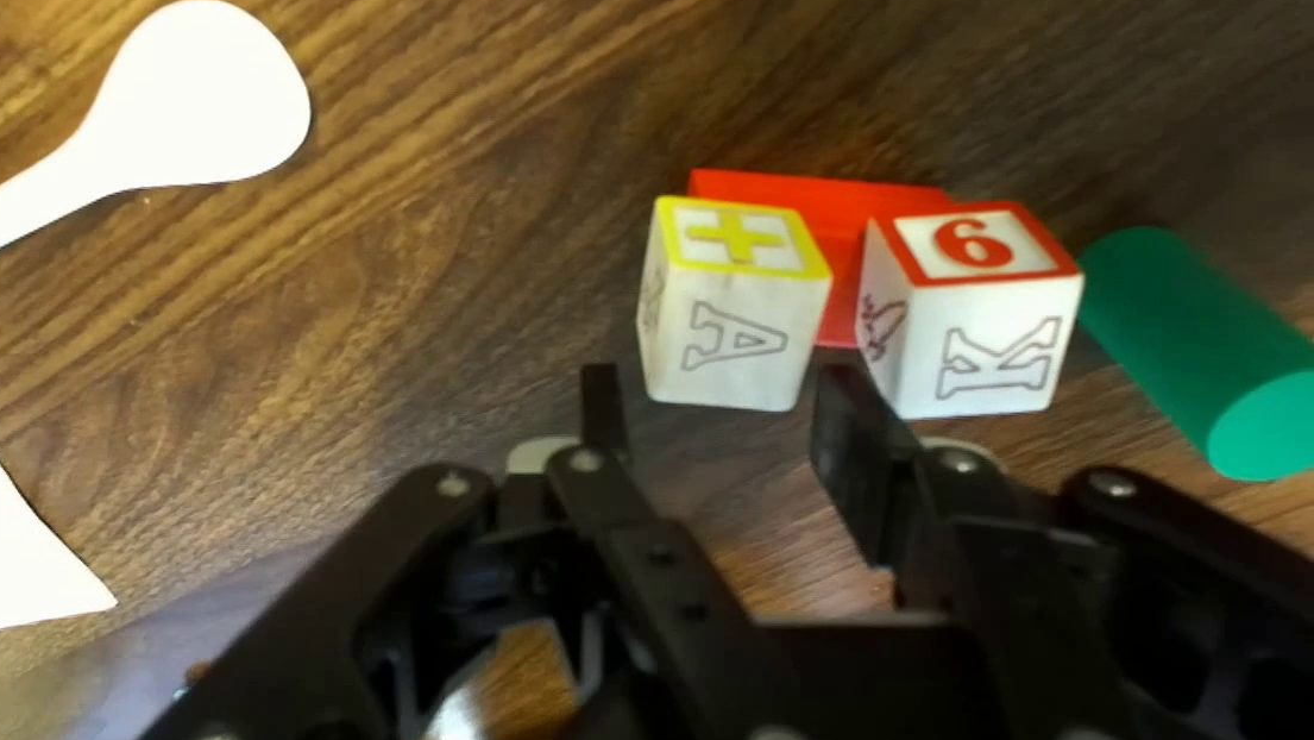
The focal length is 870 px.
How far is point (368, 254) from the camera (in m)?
0.218
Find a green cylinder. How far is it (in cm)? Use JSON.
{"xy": [1207, 349], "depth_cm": 17.5}
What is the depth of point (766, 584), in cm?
28.6
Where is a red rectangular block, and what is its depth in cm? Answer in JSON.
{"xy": [827, 208], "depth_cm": 18.9}
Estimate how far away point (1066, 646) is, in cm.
8.2
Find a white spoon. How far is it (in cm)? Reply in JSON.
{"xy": [202, 99], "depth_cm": 18.7}
